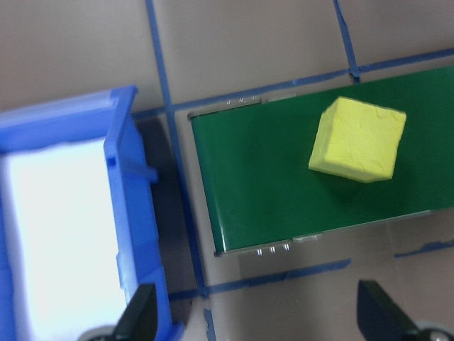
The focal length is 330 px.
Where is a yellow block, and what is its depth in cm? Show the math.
Pixel: (357, 138)
Edges: (317, 130), (397, 150)
Size in pixels = sqrt((397 - 317)**2 + (150 - 130)**2) = 82 px
Physical size ~ 7.7 cm
Distance from the camera = focal length * physical size / size in pixels = 330 * 7.7 / 82 = 31.0 cm
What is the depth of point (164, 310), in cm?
36.8
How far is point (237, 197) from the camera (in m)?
0.341
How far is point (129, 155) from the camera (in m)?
0.339
